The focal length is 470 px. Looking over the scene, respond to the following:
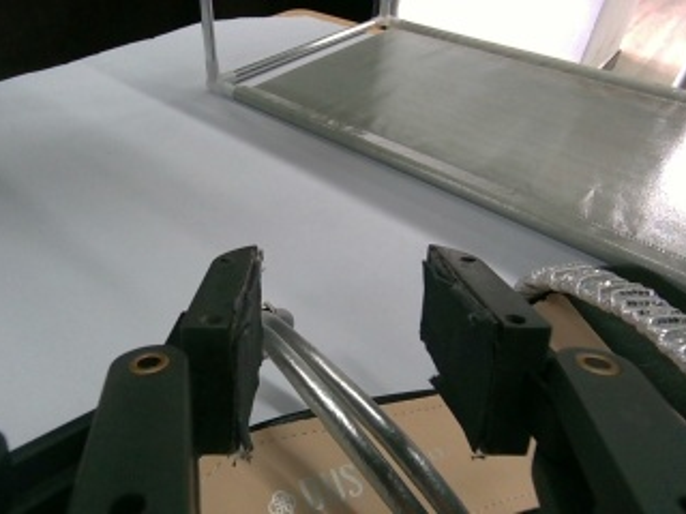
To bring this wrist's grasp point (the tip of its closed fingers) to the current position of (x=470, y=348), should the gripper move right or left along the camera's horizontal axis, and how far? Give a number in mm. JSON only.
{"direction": "right", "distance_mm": 23}

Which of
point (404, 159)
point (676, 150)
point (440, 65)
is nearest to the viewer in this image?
point (404, 159)

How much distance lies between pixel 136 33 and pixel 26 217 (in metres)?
1.180

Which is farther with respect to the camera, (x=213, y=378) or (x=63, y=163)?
(x=63, y=163)

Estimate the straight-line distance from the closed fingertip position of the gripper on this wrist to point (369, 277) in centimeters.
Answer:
14.1

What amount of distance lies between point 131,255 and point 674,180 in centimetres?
35.5

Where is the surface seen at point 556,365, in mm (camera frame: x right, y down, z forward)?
(31, 16, 71)

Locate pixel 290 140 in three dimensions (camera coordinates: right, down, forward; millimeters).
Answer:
(-41, -89, 352)

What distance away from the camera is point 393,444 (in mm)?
85

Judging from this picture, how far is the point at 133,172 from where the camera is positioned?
312 millimetres

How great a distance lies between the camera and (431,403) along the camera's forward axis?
19.0 centimetres

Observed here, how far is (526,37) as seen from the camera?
1.519 m

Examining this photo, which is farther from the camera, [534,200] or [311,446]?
[534,200]

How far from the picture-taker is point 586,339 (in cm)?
21.4

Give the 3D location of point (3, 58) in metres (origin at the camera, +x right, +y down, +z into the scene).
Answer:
(-0.794, -0.465, 1.017)

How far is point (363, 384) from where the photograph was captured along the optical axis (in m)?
0.206

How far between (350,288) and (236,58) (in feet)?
1.063

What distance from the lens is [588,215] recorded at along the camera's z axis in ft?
0.985

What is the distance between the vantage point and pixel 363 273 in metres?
0.255

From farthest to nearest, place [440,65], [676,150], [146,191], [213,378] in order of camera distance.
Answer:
1. [440,65]
2. [676,150]
3. [146,191]
4. [213,378]

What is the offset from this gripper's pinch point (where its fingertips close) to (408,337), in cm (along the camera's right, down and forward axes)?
(3.1, 3.2, 11.4)

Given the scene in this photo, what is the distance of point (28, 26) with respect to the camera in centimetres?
102.7

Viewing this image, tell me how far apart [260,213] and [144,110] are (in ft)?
0.569

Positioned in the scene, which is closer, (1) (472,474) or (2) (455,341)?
(2) (455,341)

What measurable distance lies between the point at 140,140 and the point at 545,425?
13.67 inches

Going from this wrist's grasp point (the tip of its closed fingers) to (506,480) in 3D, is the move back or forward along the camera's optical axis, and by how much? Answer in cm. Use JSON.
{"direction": "forward", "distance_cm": 6.3}

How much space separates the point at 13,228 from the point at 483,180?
0.980ft
